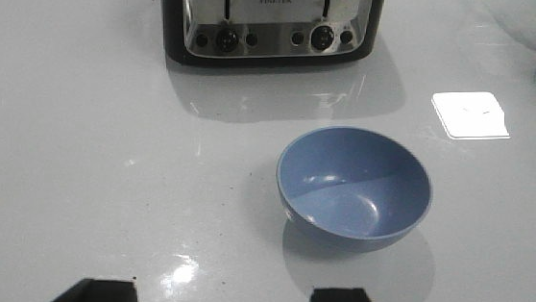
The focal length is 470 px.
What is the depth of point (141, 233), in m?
0.444
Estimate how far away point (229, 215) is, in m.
0.459
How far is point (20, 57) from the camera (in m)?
0.622
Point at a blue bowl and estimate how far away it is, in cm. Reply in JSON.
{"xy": [355, 190], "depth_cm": 47.2}
